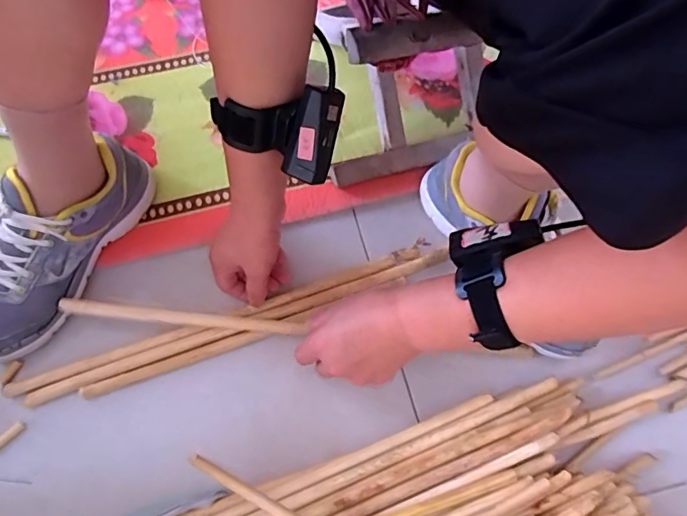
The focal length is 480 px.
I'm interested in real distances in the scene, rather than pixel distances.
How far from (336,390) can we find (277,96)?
0.934ft

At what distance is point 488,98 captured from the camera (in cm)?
26.0

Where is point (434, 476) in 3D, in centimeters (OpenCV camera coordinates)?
(7.9, 19.2, 42.0)

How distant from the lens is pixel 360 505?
16.02 inches

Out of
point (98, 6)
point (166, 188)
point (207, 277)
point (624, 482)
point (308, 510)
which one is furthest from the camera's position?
point (207, 277)

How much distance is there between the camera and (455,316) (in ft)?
1.15

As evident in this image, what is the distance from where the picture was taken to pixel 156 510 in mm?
402

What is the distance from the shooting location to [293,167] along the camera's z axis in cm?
37.7

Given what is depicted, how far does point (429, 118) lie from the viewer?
627 mm

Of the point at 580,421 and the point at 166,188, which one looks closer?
the point at 580,421

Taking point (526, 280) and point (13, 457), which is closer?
point (526, 280)

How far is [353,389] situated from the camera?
1.577 feet

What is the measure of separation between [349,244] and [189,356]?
21.3 centimetres

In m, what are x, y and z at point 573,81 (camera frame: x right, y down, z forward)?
(0.085, -0.065, 0.187)

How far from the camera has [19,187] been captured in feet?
1.32

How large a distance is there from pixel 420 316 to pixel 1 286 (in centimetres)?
38.8

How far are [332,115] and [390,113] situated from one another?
228 mm

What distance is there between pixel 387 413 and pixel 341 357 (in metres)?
0.10

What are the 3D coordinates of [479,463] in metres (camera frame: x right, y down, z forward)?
(0.119, 0.182, 0.425)

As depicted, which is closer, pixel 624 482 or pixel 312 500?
pixel 312 500

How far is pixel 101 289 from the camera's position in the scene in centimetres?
58.8

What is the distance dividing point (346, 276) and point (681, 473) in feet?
1.26

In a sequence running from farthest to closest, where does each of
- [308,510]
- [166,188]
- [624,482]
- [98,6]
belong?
[166,188] > [624,482] > [308,510] > [98,6]
